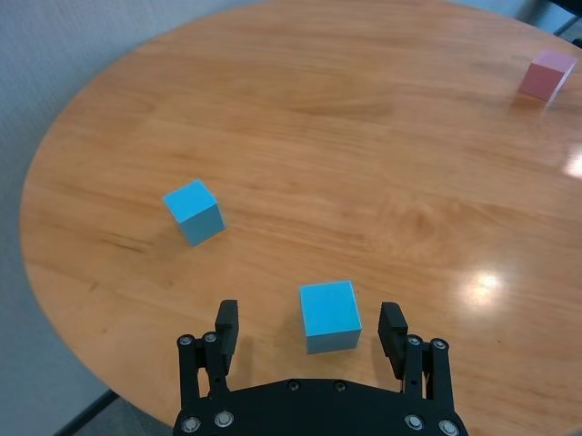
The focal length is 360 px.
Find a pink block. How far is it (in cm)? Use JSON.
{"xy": [548, 72], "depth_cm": 32.8}
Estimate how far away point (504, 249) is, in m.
0.246
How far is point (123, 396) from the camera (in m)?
0.203
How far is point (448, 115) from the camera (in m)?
0.341
